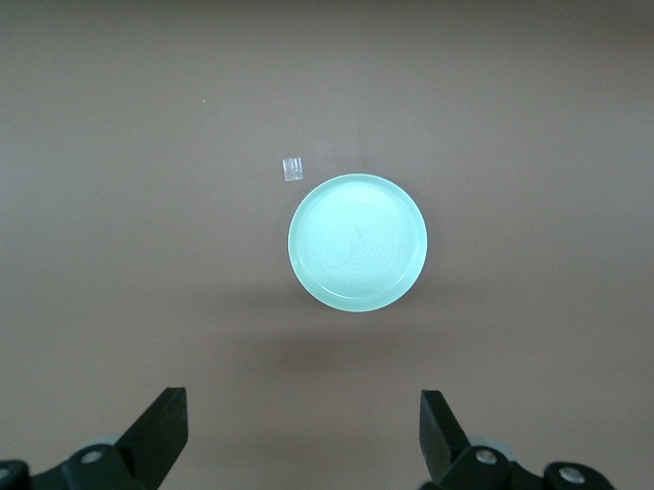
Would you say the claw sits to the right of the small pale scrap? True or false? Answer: true
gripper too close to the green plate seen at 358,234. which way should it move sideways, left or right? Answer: left
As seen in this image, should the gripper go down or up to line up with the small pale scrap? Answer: up
